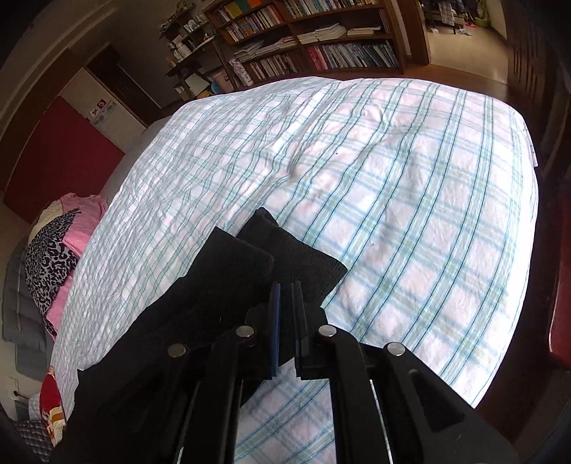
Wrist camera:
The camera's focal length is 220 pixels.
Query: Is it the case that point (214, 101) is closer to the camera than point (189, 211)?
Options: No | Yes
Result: No
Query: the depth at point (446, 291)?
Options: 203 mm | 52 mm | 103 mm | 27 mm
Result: 103 mm
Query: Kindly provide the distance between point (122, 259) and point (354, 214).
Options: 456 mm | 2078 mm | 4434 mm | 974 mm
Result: 456 mm
